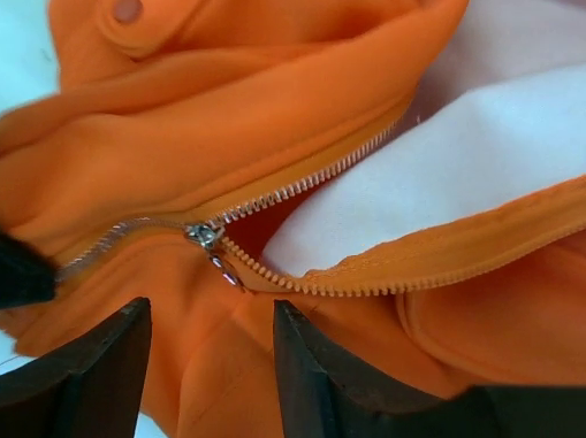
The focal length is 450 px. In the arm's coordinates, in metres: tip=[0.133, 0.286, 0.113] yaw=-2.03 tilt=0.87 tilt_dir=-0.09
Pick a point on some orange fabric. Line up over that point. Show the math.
Orange fabric: pixel (238, 83)
Spot straight below the gripper: (249, 292)
Error right in the picture ≈ 0.007 m (measured in the arm's xy plane; from this camera angle, the point appears left of the landing spot)
Error up in the picture ≈ 0.075 m
Picture right, in the arm's axes = (cos(yaw), sin(yaw)) = (cos(-2.03), sin(-2.03)) = (-0.443, -0.896)
Picture up, in the arm's axes = (-sin(yaw), cos(yaw)) = (0.896, -0.443)
Move = error right × picture right + error up × picture up = 0.007 × (-0.443, -0.896) + 0.075 × (0.896, -0.443) = (0.064, -0.039) m
Target = tip + move = (0.133, 0.286) + (0.064, -0.039) = (0.197, 0.247) m
Distance to move = √(0.064² + (-0.039)²) = 0.075 m
Lined up to begin with (within 0.02 m)? 0.075 ≥ 0.02, so no
